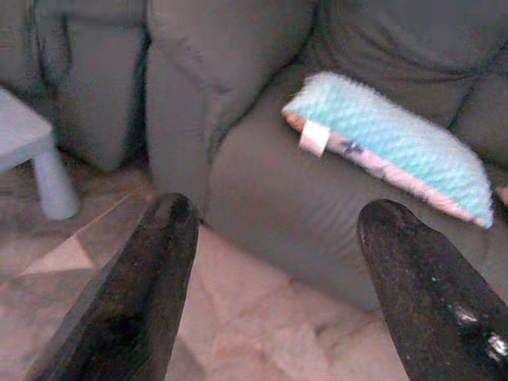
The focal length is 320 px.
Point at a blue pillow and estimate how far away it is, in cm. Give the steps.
Pixel: (389, 148)
Edge pixels: (292, 99), (490, 186)
Span in pixels = √((490 − 292)² + (186 − 99)²) = 216 px
Physical span ≈ 39.0 cm
Depth = focal length × physical span ÷ span in pixels = 320 × 39.0 ÷ 216 = 57.8 cm
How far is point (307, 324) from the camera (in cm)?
82.4
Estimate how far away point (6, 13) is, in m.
0.569
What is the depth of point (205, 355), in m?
0.705
